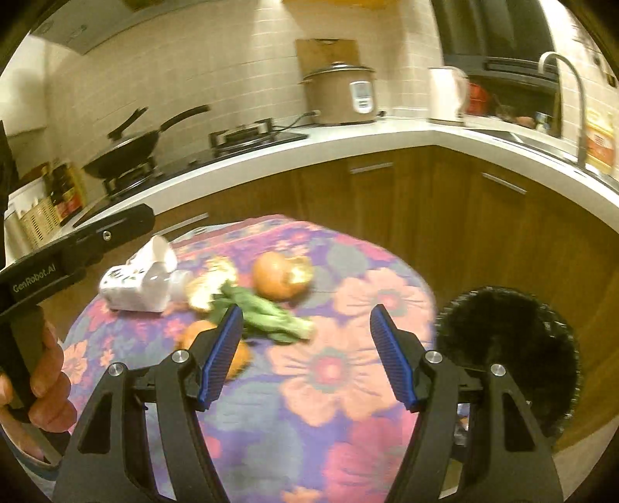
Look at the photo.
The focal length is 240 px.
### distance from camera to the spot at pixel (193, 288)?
Approximately 27.2 cm

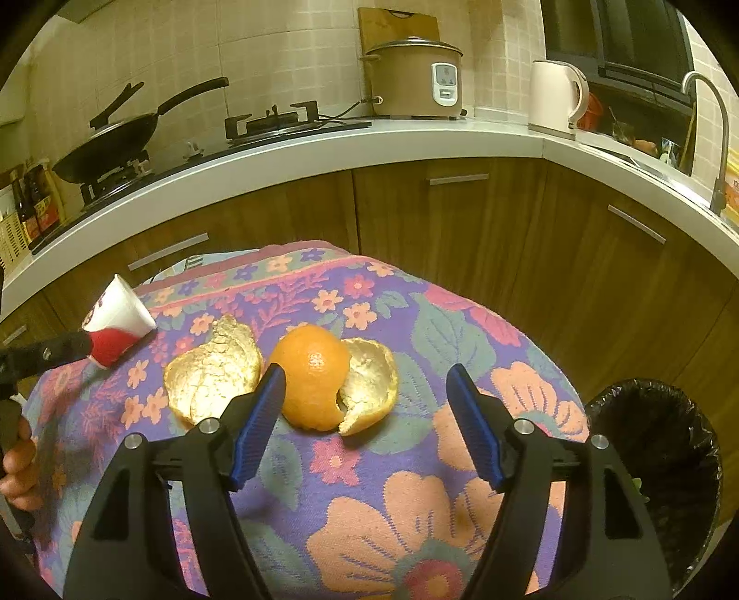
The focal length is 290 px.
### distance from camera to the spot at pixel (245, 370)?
Approximately 16.1 cm

